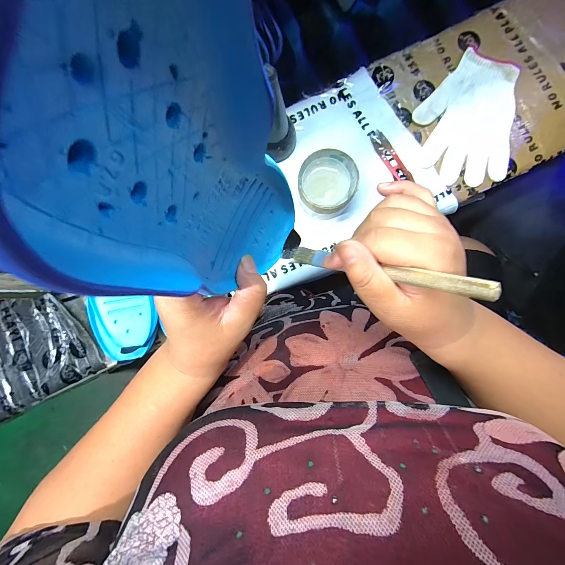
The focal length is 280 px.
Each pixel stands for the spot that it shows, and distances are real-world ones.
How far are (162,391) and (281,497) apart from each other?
133mm

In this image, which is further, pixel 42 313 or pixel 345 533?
pixel 42 313

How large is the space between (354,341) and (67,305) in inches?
17.48

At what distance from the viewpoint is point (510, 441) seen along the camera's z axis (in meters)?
0.167

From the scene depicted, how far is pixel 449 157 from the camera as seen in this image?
430mm

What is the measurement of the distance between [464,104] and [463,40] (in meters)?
0.103

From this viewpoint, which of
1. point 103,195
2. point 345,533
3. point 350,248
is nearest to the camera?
point 103,195

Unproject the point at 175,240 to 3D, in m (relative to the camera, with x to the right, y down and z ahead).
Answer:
(-0.041, -0.016, 0.108)

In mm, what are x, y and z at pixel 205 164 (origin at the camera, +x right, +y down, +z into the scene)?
(-29, -44, 106)

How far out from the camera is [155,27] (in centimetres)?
6.1

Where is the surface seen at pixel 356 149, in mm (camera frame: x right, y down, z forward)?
(113, -204, 437)

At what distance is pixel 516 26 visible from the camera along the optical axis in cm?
43.0

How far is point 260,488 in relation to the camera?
0.145 meters

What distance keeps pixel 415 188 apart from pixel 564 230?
0.490 meters

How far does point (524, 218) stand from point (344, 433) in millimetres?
611

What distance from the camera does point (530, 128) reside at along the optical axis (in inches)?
16.84

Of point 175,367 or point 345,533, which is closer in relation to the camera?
point 345,533

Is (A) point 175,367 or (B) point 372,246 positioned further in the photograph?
(A) point 175,367

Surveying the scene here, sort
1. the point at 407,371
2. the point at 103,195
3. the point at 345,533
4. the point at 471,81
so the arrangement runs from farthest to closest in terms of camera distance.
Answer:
the point at 471,81
the point at 407,371
the point at 345,533
the point at 103,195

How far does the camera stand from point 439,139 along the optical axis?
0.431 m

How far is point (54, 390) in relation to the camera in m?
0.440

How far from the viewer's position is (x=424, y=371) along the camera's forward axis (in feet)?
0.805

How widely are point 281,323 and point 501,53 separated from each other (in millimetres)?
534
